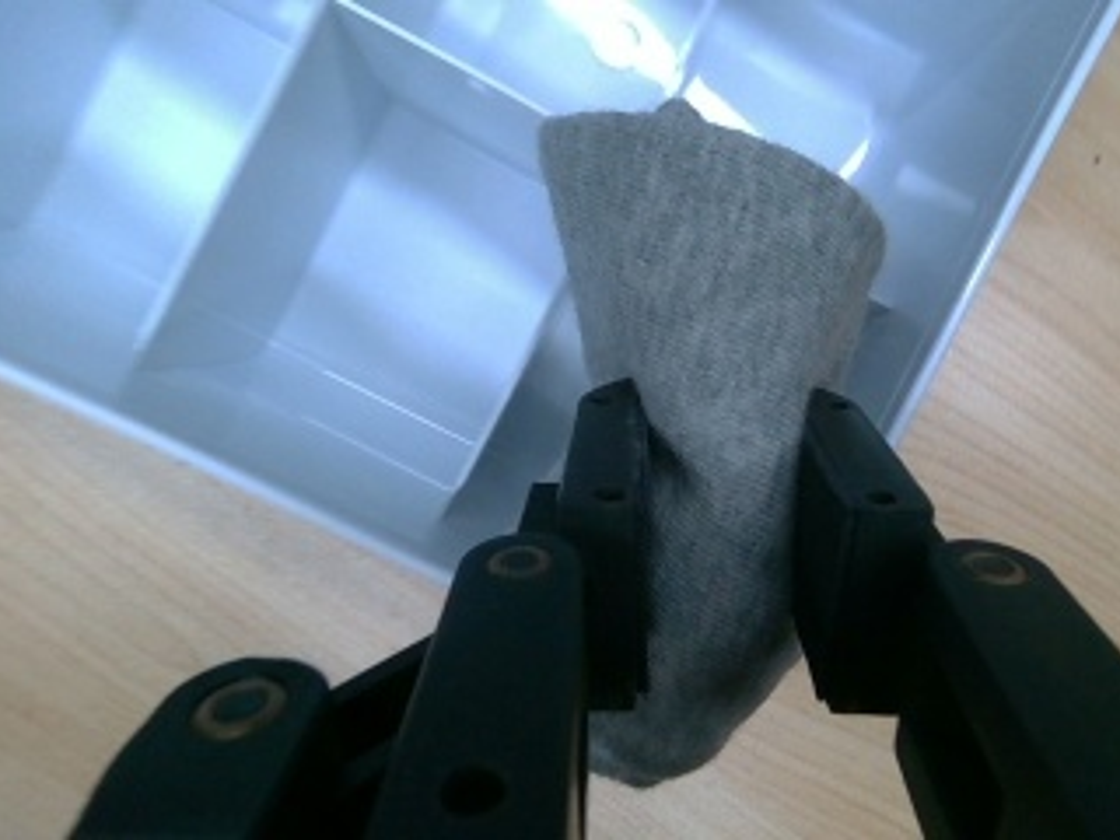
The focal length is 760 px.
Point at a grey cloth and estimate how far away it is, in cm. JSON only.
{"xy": [719, 236], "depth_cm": 8.7}
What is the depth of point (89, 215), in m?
0.180
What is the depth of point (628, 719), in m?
0.092
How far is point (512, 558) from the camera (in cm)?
7.4
